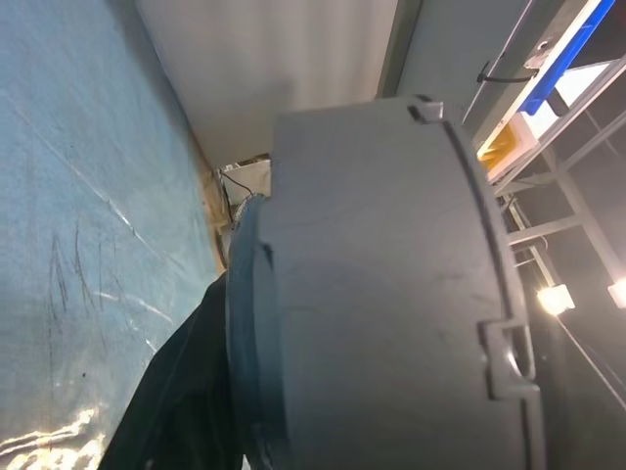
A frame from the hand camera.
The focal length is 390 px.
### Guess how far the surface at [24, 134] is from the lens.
18.9cm

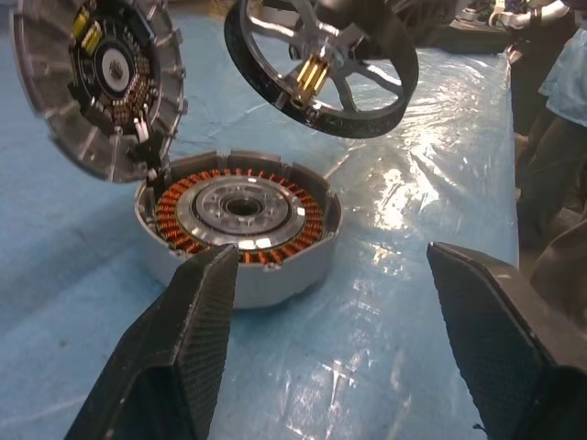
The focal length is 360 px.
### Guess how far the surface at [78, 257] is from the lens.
16.8cm

